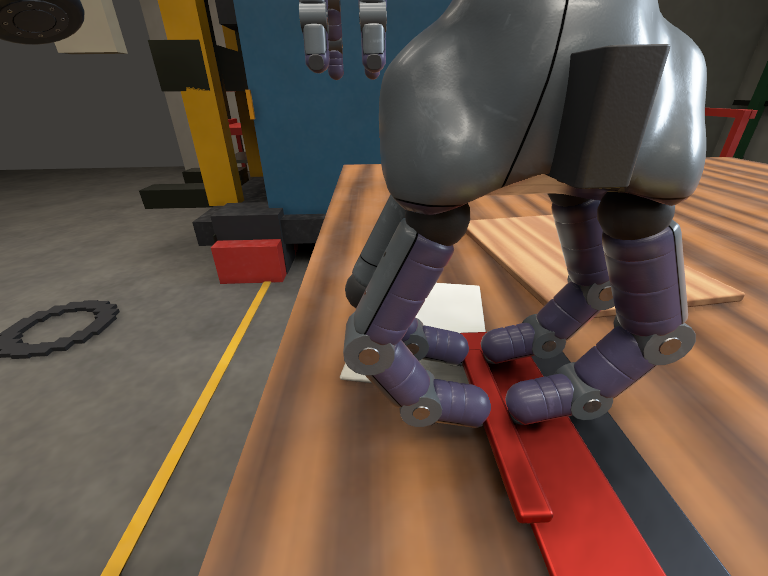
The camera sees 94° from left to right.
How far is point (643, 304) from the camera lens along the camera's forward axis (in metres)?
0.138

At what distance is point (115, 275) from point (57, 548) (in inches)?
65.56

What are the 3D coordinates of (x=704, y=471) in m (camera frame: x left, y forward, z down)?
(-0.145, 0.161, 0.083)

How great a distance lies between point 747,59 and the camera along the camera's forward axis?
4.486 metres

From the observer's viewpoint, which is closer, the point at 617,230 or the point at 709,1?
the point at 617,230

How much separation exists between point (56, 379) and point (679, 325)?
1837 mm

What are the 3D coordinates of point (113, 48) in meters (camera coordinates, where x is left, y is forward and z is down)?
(1.172, 1.546, -1.038)

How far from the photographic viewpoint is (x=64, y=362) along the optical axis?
4.688 feet

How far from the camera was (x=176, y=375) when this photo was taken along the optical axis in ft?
4.442

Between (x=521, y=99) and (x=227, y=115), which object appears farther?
(x=227, y=115)

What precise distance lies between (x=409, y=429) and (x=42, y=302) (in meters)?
2.439

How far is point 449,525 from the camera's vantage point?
14.3cm

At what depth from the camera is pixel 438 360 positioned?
0.675 feet

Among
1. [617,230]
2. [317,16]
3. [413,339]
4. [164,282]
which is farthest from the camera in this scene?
[164,282]

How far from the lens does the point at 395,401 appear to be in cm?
15.8

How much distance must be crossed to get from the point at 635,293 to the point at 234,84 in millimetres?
2727

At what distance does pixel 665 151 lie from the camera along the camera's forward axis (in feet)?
0.348

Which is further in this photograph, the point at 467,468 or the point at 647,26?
the point at 467,468

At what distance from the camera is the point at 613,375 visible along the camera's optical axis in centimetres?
15.6

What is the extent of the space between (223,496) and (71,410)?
0.701 metres

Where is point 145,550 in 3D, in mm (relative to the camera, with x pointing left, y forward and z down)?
(558, 834, 614)

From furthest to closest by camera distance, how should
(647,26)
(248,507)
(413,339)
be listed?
(413,339)
(248,507)
(647,26)

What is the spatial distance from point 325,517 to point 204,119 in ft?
7.693
